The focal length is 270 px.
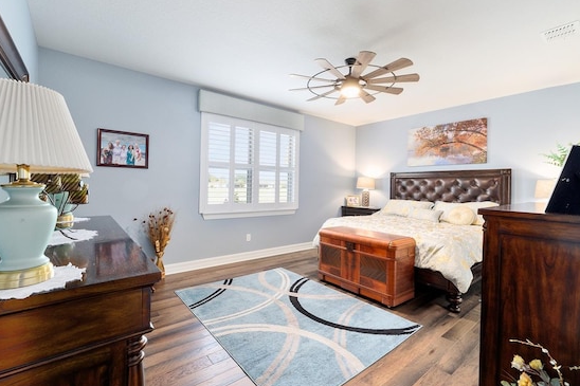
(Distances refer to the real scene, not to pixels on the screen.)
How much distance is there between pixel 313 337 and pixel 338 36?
2.56 metres

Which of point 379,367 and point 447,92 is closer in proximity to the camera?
point 379,367

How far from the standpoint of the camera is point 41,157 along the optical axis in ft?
2.18

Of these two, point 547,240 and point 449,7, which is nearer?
point 547,240

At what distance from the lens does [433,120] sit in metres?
4.57

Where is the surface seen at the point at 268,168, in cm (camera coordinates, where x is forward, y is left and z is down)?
(453, 35, -41)

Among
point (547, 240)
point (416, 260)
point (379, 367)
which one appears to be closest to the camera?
point (547, 240)

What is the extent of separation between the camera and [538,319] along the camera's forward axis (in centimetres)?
102

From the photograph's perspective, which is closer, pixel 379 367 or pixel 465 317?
pixel 379 367

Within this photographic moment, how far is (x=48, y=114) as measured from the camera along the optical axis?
710 mm

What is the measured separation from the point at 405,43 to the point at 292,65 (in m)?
1.18

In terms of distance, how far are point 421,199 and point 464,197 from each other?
2.20ft

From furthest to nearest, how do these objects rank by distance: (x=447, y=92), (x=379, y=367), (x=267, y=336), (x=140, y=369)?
(x=447, y=92) > (x=267, y=336) > (x=379, y=367) > (x=140, y=369)

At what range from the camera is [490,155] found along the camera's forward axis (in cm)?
398

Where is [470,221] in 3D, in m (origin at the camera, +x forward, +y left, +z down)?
(3.44, -2.32, 0.36)

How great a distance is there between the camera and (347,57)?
9.23ft

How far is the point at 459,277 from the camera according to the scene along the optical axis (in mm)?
2444

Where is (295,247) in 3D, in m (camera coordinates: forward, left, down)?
(4.92, -0.12, 0.98)

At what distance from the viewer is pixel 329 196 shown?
544 cm

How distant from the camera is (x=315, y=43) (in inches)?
101

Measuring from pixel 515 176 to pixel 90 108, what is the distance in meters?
5.50

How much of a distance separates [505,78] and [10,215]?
440 centimetres

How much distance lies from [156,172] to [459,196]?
14.5 ft
